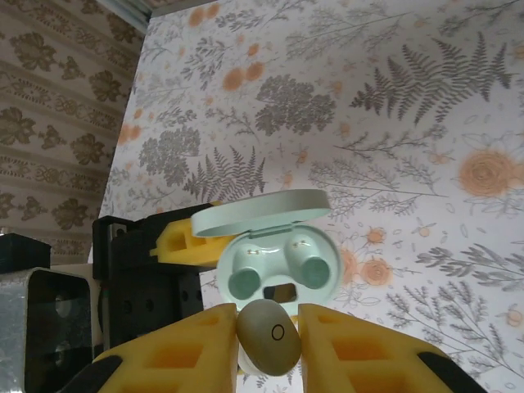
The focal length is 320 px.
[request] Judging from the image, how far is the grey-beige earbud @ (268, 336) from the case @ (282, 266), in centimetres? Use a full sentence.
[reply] The Euclidean distance from the grey-beige earbud to the case measures 6.3 centimeters.
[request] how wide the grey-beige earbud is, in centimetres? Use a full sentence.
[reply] From the image, the width of the grey-beige earbud is estimated at 1.4 centimeters.
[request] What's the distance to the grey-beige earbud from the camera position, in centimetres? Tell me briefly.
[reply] The grey-beige earbud sits 8.3 centimeters from the camera.
